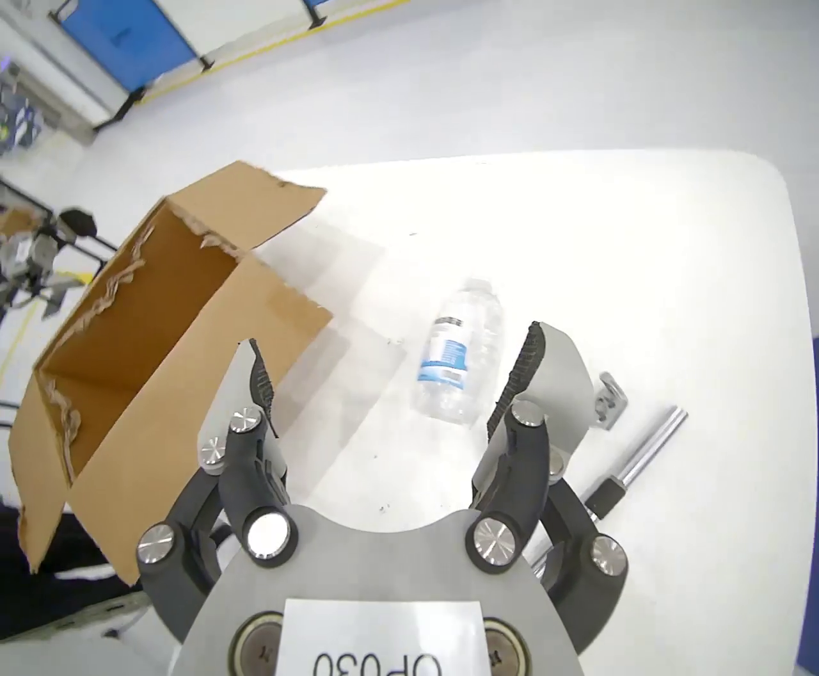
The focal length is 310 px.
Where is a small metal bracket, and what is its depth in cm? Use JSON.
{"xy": [607, 399], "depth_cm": 28.2}
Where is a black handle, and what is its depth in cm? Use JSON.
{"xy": [606, 497], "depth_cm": 26.1}
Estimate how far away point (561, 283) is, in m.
0.353
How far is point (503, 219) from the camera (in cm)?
41.2
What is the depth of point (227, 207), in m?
0.386
